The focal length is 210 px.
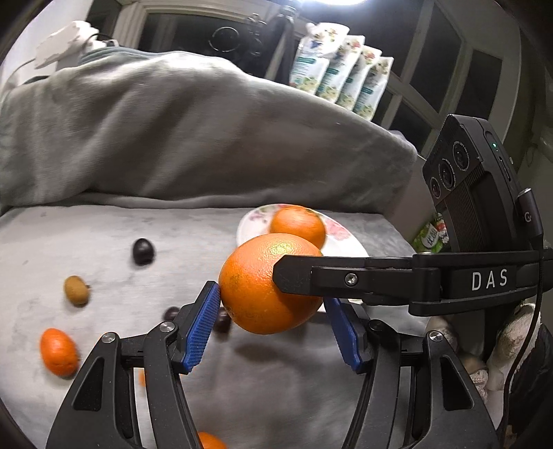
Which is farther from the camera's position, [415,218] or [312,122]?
[415,218]

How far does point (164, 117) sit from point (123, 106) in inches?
2.22

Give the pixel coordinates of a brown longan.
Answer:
[77, 290]

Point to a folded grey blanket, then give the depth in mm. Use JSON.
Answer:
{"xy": [190, 131], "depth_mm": 237}

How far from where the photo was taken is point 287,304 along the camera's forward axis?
0.107 m

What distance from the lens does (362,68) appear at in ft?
1.280

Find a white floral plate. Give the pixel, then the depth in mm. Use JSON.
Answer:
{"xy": [346, 242], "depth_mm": 302}

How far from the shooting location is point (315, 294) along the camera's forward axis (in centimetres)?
9.0

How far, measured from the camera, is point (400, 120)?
1225 mm

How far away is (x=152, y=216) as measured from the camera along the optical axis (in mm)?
254

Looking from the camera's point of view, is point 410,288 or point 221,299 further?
point 221,299

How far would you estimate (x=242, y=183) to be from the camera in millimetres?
318

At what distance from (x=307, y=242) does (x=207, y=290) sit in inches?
2.63

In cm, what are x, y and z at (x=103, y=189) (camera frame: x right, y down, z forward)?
(-24.7, -5.8, 23.4)

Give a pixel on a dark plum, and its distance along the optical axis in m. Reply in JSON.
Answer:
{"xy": [142, 251], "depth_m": 0.190}

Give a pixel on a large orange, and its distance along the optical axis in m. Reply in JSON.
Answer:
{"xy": [266, 287], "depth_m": 0.107}

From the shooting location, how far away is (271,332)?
0.374ft

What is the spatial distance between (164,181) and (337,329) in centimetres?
28.1

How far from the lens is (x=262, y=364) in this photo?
15.6 centimetres

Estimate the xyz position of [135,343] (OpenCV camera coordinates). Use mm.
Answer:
(-57, 47, 65)

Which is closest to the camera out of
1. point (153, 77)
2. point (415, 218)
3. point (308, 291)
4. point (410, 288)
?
point (410, 288)

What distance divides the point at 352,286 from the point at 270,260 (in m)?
0.049
